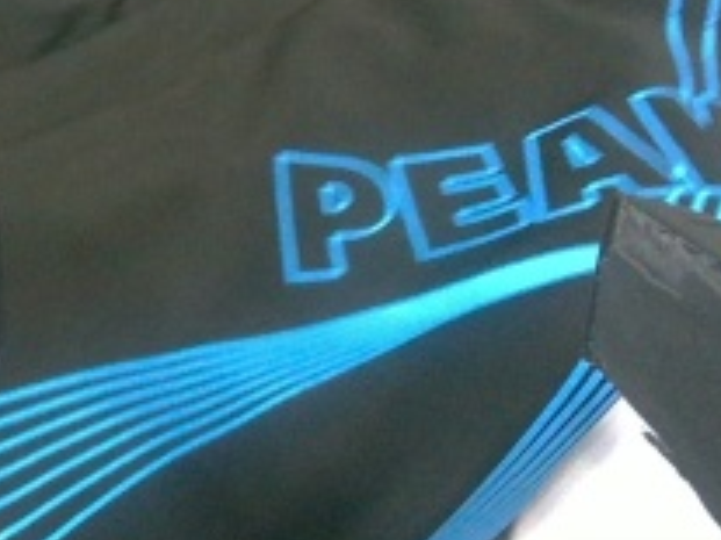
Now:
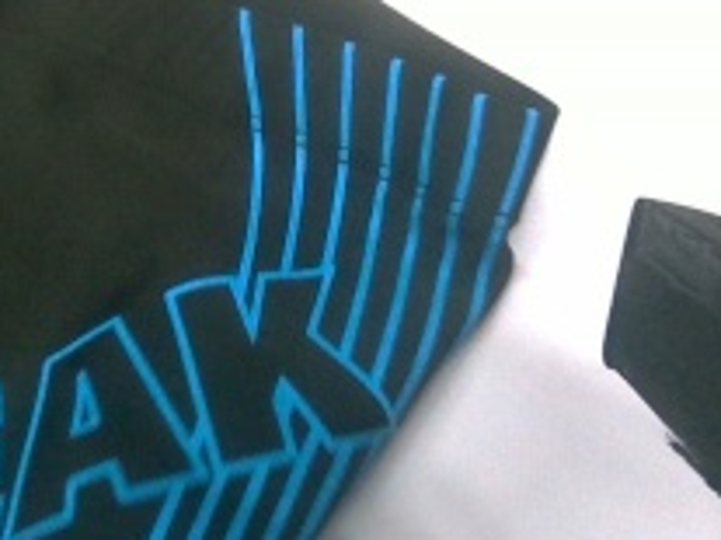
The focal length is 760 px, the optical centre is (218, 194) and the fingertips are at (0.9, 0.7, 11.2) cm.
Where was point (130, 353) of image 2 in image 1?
[606, 129]
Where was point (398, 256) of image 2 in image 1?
out of view
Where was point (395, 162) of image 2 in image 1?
out of view
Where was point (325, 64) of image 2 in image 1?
out of view
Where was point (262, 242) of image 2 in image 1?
[695, 78]
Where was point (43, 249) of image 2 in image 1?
[509, 69]
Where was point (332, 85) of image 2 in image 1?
out of view
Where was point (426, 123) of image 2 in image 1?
out of view
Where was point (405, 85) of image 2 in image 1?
out of view
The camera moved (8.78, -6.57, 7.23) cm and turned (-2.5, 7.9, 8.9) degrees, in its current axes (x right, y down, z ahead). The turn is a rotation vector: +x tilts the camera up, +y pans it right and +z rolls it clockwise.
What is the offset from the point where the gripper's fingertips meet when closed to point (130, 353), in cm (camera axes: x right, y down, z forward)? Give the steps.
Match in image 1: (606, 129)
Lens distortion: small
Corrected for the turn = (606, 129) rotated by (2.5, -7.9, -8.9) degrees = (468, 52)
Parallax in x = 468 - 130 = 338 px
Pixels from centre = 468 - 218 = 250 px
Depth = (focal length × move right - pixels from centre × move ahead) / parallax = (760 × 8.78 - 250 × 7.23) / 338 = (6672.8 - 1807.5) / 338 = 4865.3 / 338 = 14.4 cm
Right of the camera = (x - centre x) × depth / focal length = (130 - 218) × 14.4 / 760 = -1.7 cm
Down from the camera = (y - centre y) × depth / focal length = (353 - 194) × 14.4 / 760 = 3.0 cm
Offset = (right, down, depth) - fingertips = (-1.7, 3.0, 14.4) - (0.9, 0.7, 11.2) = (-2.6, 2.3, 3.2) cm
Is that point where the fingertips would close? no
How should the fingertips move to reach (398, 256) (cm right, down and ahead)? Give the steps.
Match in image 1: out of view, so can't triangulate
Depth by eye ≈ 15.4 cm
Right of the camera = (x - centre x) × depth / focal length = (398 - 218) × 15.4 / 760 = 3.6 cm
Down from the camera = (y - centre y) × depth / focal length = (256 - 194) × 15.4 / 760 = 1.3 cm
Offset = (right, down, depth) - fingertips = (3.6, 1.3, 15.4) - (0.9, 0.7, 11.2) = (2.7, 0.6, 4.2) cm
Is that point where the fingertips would close? no
